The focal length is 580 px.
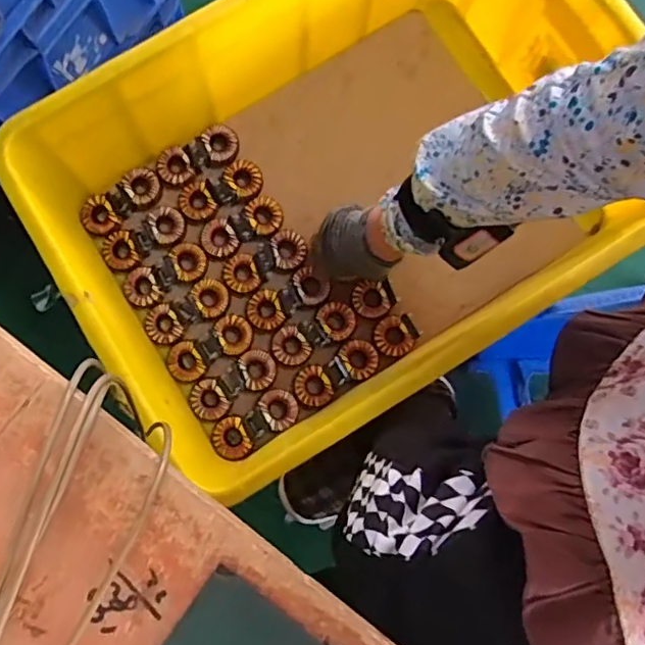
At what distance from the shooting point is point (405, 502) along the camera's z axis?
350 mm

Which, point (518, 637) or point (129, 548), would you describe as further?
point (518, 637)

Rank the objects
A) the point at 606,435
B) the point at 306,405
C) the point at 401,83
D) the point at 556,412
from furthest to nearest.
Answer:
the point at 401,83 → the point at 306,405 → the point at 556,412 → the point at 606,435

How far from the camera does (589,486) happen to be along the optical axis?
311 millimetres

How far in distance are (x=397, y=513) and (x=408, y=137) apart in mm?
568

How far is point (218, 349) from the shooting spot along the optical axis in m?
0.671

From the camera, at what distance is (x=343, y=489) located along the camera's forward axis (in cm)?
63.8

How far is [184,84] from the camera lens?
1.988 ft

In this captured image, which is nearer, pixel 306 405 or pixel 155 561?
pixel 155 561

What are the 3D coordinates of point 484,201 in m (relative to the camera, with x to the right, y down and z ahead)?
(0.118, -0.089, 0.434)

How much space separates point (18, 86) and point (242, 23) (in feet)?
1.053

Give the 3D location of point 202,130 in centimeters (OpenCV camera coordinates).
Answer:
(-15.0, -23.9, 70.2)

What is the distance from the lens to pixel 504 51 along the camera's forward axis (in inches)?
28.67

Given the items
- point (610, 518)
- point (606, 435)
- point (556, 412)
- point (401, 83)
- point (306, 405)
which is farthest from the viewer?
point (401, 83)

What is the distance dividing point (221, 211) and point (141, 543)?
1.690 feet

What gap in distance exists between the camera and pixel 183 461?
2.113 ft

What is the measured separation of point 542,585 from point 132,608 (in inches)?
7.13

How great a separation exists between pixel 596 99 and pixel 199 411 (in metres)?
0.503

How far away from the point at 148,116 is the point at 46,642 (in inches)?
21.44

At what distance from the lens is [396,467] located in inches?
15.30

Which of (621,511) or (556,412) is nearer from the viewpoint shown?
(621,511)

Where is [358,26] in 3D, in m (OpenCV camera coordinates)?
(0.043, -0.364, 0.707)

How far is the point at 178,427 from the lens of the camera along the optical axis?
0.657 m
